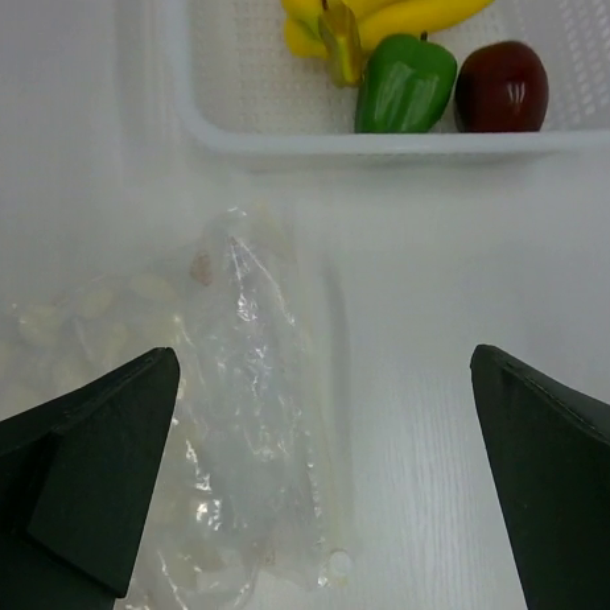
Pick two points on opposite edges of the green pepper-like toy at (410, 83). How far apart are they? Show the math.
Real size ≈ 6.9 cm
Edge pixels: (362, 83), (453, 83)
Size in the image = 453 − 362 = 91 px
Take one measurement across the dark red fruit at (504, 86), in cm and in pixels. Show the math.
Real size ≈ 7.0 cm
Edge pixels: (456, 86), (547, 86)
Size in the image = 547 − 456 = 91 px
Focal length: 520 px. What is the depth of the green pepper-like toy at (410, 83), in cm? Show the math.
Distance from the camera = focal length × real size ÷ size in the image = 520 × 6.9 ÷ 91 = 39.4 cm
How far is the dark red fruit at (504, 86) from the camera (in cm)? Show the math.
Distance from the camera = focal length × real size ÷ size in the image = 520 × 7.0 ÷ 91 = 40.0 cm
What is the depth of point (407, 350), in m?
0.40
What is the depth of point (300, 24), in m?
0.38
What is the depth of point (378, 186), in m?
0.43
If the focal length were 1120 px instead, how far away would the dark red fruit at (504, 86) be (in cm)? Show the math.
Distance from the camera = focal length × real size ÷ size in the image = 1120 × 7.0 ÷ 91 = 86.2 cm
